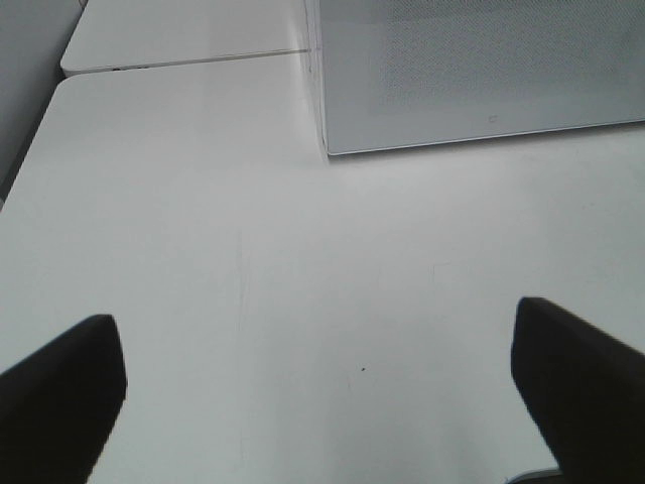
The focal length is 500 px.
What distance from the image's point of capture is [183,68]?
0.684 m

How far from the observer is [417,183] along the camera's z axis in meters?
0.511

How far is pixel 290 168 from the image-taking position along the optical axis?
0.537 m

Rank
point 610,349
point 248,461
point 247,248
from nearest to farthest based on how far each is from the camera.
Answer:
point 610,349 → point 248,461 → point 247,248

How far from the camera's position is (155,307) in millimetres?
432

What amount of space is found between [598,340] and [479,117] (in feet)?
1.470

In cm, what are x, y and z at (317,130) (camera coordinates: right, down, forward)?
(-0.3, -10.3, 57.0)

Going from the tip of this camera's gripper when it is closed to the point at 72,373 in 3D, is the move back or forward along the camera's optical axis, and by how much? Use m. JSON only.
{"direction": "back", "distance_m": 0.023}

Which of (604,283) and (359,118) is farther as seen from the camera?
(359,118)

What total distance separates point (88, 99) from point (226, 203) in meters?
0.283

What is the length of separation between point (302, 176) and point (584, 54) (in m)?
0.292

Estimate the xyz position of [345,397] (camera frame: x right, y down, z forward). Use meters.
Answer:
(0.018, 0.131, 0.369)

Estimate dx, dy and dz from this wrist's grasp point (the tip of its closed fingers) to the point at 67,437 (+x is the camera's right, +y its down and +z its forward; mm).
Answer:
(-49, 10, -24)

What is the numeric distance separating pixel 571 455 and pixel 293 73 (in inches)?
24.21

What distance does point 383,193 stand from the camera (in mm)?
505

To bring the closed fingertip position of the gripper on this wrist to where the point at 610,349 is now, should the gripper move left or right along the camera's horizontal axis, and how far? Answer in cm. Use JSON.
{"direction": "right", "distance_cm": 5.3}

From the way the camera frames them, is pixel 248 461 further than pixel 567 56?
No

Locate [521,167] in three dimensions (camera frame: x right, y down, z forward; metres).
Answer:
(0.207, -0.054, 0.516)

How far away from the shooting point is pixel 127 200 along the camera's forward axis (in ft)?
1.711

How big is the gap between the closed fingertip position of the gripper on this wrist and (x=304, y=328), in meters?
0.294

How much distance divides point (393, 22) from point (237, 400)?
0.330 m

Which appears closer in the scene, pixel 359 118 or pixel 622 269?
pixel 622 269

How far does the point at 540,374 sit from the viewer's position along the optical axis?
109mm

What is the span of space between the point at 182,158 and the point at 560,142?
412 mm

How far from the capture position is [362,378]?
1.238 feet

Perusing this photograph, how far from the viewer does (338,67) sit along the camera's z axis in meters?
0.444

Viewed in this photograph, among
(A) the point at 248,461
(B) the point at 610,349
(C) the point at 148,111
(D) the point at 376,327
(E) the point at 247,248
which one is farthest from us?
(C) the point at 148,111
